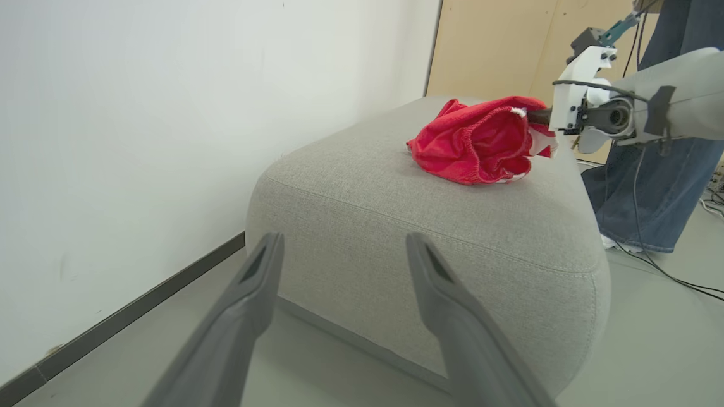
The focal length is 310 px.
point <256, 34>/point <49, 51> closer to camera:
Point <49, 51>
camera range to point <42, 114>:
15.5 inches
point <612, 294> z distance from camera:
31.2 inches
